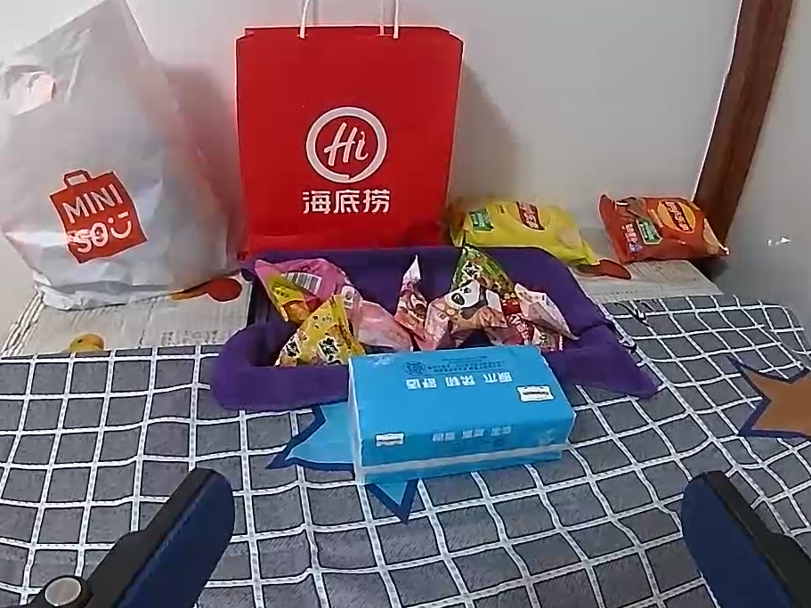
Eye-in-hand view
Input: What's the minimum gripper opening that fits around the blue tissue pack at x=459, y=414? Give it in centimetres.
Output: 9.2 cm
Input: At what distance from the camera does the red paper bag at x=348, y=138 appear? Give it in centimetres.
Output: 53.3 cm
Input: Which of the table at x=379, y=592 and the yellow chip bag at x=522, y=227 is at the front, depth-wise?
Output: The table
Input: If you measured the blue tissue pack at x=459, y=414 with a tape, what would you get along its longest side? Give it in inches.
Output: 6.1 in
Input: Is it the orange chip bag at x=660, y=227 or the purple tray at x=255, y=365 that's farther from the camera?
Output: The orange chip bag
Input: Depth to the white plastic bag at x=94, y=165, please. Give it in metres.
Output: 0.420 m
